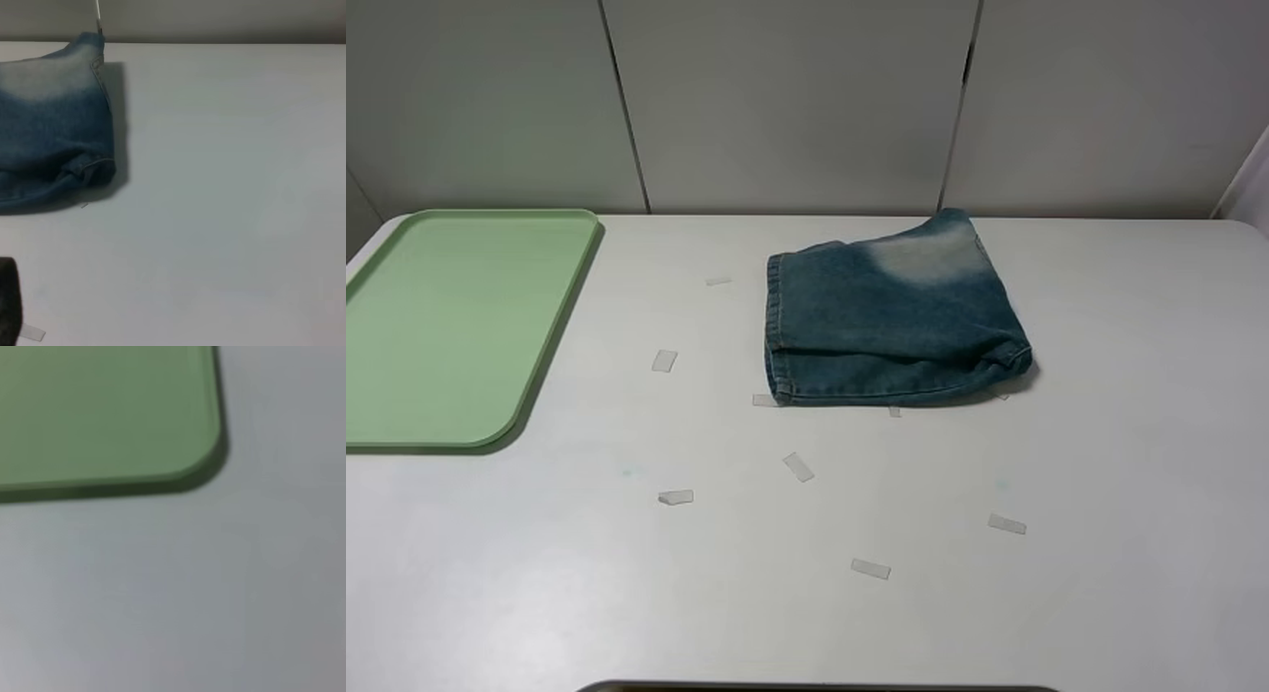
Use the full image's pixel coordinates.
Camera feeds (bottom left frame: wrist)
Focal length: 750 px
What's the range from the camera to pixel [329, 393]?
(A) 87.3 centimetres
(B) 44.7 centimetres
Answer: (B) 44.7 centimetres
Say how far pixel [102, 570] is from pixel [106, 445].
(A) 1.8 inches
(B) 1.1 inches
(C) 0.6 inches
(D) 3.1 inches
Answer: (D) 3.1 inches
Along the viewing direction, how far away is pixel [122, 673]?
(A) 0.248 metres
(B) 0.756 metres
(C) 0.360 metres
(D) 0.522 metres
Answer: (C) 0.360 metres
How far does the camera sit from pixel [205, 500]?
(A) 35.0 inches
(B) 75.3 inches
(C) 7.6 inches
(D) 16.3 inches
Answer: (D) 16.3 inches
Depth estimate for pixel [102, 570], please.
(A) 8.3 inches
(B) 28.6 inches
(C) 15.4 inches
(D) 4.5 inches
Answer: (C) 15.4 inches
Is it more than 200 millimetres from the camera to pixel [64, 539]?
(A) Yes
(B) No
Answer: (A) Yes
